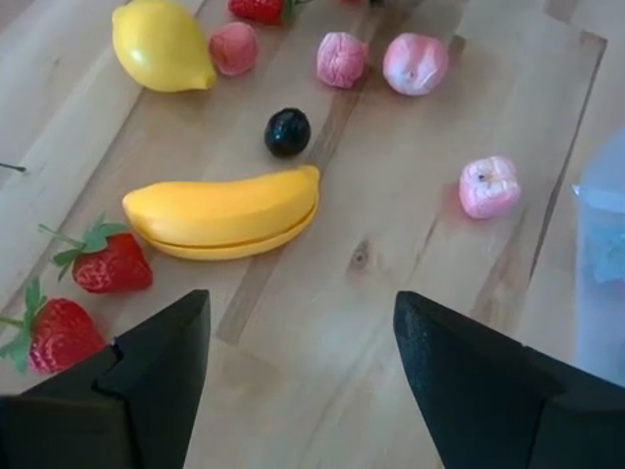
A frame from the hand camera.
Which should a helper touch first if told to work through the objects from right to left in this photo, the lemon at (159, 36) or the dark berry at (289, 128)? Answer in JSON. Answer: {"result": "the dark berry"}
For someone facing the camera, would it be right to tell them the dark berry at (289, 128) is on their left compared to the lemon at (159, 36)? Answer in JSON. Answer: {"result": "yes"}
